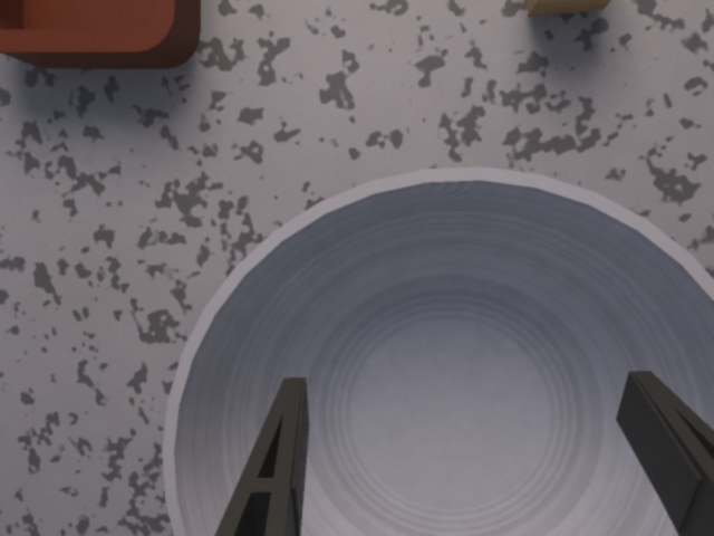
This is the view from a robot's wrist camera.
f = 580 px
Depth to the bowl at pixel x=446, y=360, please.

approx. 17.7 cm

Depth of the spot at x=391, y=164 from the viewer?

approx. 17.7 cm

Distance of the spot at x=624, y=345 from the lens?

approx. 15.9 cm

Which of the spot at x=618, y=284 and the spot at x=488, y=463 is the camera farther from?

the spot at x=488, y=463

